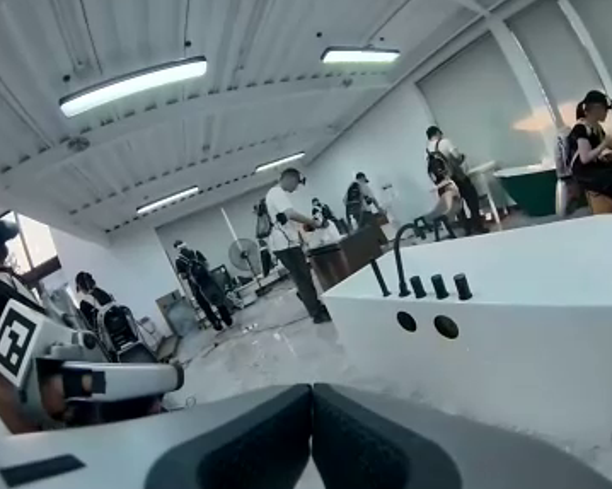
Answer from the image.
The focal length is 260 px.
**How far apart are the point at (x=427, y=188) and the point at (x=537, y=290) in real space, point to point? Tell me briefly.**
approx 421cm

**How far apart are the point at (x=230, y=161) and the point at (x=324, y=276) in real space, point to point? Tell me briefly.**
approx 339cm

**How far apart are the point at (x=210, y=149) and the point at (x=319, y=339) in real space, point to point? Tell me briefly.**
approx 362cm

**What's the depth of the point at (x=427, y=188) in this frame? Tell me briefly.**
436cm, roughly.

